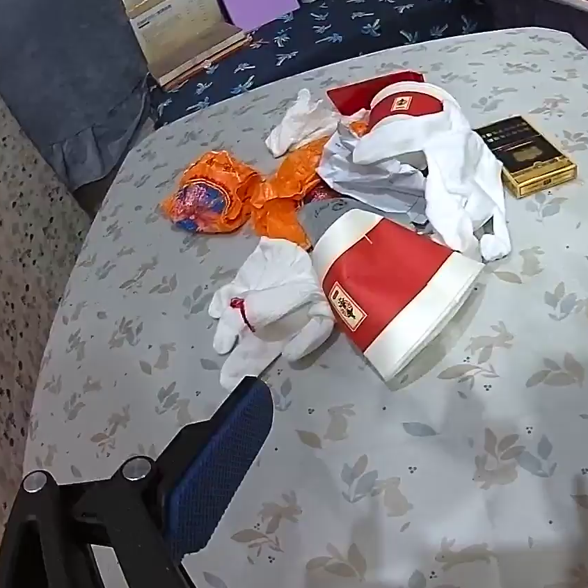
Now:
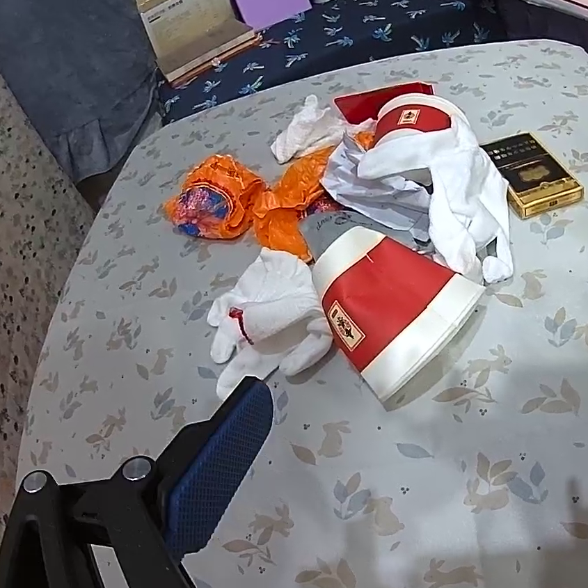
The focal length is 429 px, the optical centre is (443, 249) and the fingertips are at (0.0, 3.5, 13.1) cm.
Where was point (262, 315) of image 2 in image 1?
[264, 302]
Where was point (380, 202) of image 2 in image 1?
[377, 187]
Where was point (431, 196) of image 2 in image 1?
[427, 178]
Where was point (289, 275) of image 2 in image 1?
[288, 262]
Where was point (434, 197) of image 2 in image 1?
[430, 178]
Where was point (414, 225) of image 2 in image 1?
[411, 208]
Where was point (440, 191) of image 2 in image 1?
[436, 172]
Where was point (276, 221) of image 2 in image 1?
[274, 211]
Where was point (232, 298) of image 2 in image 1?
[232, 288]
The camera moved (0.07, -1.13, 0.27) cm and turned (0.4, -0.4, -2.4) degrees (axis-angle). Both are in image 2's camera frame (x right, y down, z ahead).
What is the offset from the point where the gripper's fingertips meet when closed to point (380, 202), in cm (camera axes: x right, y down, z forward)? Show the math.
In image 1: (377, 187)
Lens distortion: small
With the camera's turn undone = (377, 187) rotated by (-0.4, 0.4, 2.4) degrees = (383, 187)
Disparity in y = 187 - 202 = -15 px
Pixels from centre = 187 - 249 = -62 px
Depth = (focal length * move down - pixels from centre * move ahead) / disparity = (429 * (-1.13) - (-62) * 0.27) / (-15) = (-484.77 - (-16.74)) / (-15) = -468.03 / (-15) = 31.2 cm
Right of the camera = (x - centre x) * depth / focal length = (380 - 443) * 31.2 / 429 = -4.6 cm
Down from the camera = (y - centre y) * depth / focal length = (202 - 249) * 31.2 / 429 = -3.4 cm
From the fingertips = (right, down, depth) - fingertips = (-4.6, -3.4, 31.2) - (0.0, 3.5, 13.1) = (-4.6, -6.9, 18.1) cm
If I closed now, would that point be between the fingertips? no
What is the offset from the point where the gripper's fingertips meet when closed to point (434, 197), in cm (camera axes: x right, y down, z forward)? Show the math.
In image 1: (430, 178)
Lens distortion: small
With the camera's turn undone = (430, 178) rotated by (-0.4, 0.4, 2.4) degrees = (436, 181)
Disparity in y = 181 - 197 = -16 px
Pixels from centre = 181 - 249 = -68 px
Depth = (focal length * move down - pixels from centre * move ahead) / disparity = (429 * (-1.13) - (-68) * 0.27) / (-16) = (-484.77 - (-18.36)) / (-16) = -466.41 / (-16) = 29.2 cm
Right of the camera = (x - centre x) * depth / focal length = (434 - 443) * 29.2 / 429 = -0.6 cm
Down from the camera = (y - centre y) * depth / focal length = (197 - 249) * 29.2 / 429 = -3.5 cm
From the fingertips = (right, down, depth) - fingertips = (-0.6, -3.5, 29.2) - (0.0, 3.5, 13.1) = (-0.6, -7.0, 16.1) cm
If I closed now, would that point be between the fingertips? no
